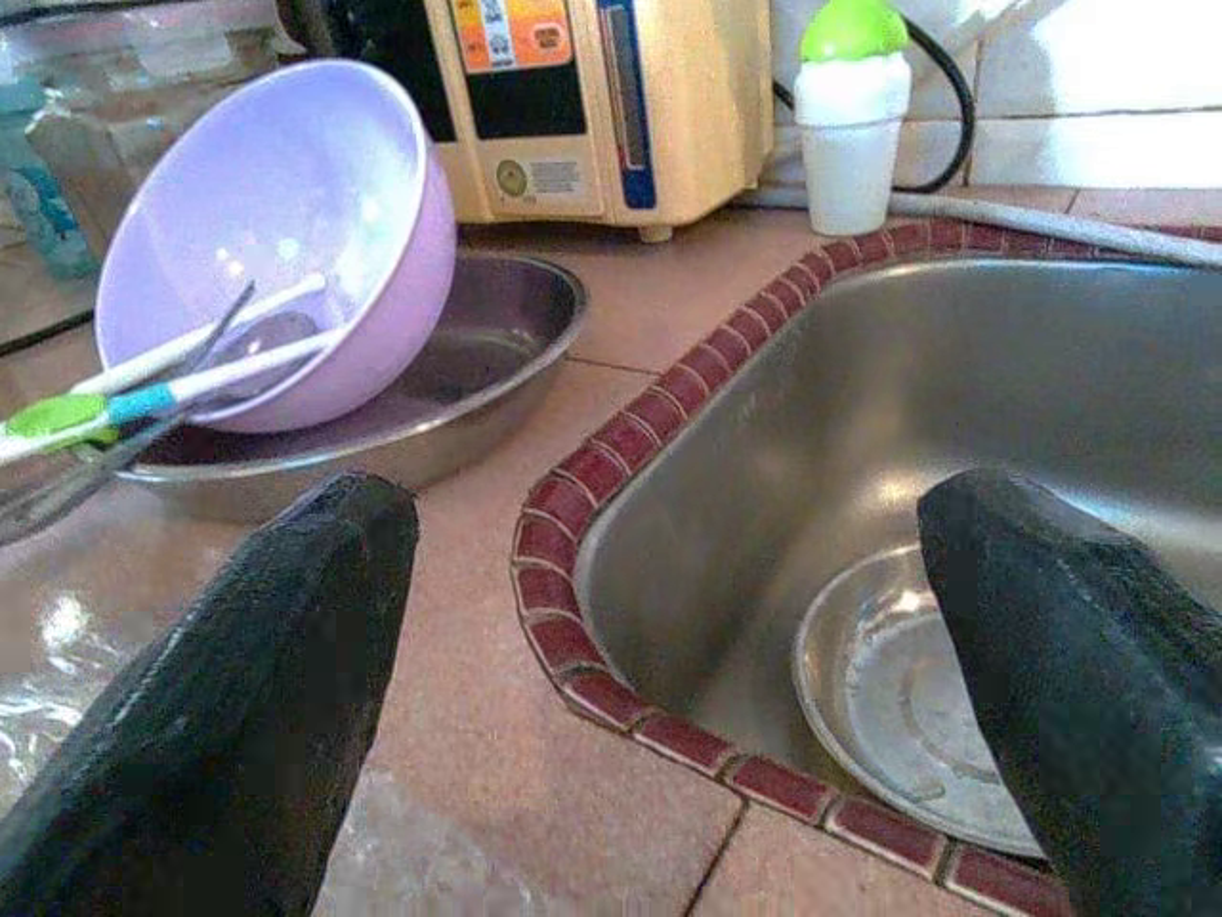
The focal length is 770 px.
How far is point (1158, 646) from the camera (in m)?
0.06
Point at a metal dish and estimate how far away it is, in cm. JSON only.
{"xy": [485, 367], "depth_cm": 30.6}
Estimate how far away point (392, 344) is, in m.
0.25
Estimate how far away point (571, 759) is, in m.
0.15
